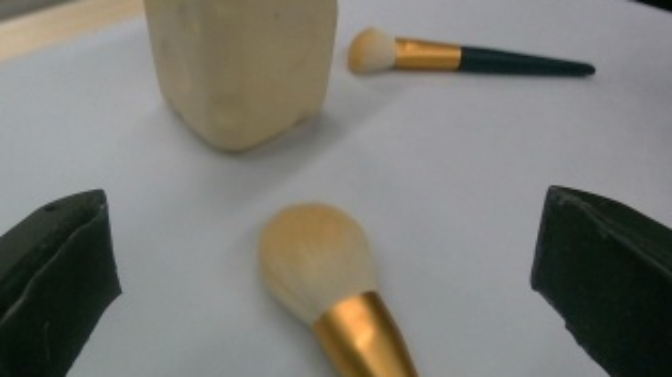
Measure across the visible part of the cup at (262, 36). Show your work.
Physical size ~ 9.4 cm
Endpoints: (150, 36), (333, 36)
Size in the image = 333 - 150 = 183 px
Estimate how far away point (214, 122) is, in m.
0.238
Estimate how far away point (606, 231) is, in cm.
7.3
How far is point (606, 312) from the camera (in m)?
0.074
